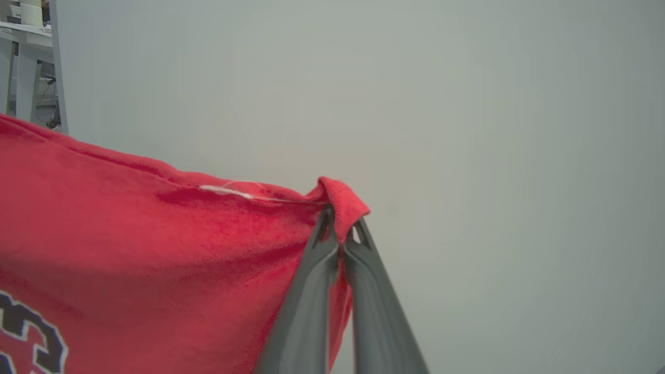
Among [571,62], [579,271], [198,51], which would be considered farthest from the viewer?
[198,51]

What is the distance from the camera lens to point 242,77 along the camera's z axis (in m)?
0.43

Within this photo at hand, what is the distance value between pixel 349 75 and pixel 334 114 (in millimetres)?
62

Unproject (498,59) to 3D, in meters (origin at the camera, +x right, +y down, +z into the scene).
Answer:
(0.227, -0.172, 0.338)

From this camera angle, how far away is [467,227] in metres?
0.39

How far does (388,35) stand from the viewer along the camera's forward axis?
0.36m

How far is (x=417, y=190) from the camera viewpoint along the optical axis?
1.310ft

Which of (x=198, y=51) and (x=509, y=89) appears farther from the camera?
(x=198, y=51)

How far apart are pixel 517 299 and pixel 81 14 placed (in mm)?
957

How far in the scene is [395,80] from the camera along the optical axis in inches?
14.69

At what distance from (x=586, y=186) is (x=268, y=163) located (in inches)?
18.85

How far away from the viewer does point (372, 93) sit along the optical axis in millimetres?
384

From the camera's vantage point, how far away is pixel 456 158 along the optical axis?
1.228 ft

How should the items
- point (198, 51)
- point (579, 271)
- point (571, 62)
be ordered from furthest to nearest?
point (198, 51), point (579, 271), point (571, 62)

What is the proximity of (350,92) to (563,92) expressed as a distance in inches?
11.37

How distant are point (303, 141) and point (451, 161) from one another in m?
0.23

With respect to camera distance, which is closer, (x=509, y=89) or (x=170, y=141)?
(x=509, y=89)

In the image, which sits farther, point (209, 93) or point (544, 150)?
point (209, 93)

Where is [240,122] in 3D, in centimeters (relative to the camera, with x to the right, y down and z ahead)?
(-15.7, -11.1, 44.4)

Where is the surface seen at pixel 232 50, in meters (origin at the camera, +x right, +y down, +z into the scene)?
(-0.164, -0.228, 0.423)

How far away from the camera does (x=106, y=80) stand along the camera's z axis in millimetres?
490

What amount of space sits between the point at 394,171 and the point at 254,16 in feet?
1.09

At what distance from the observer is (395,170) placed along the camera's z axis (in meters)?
0.40
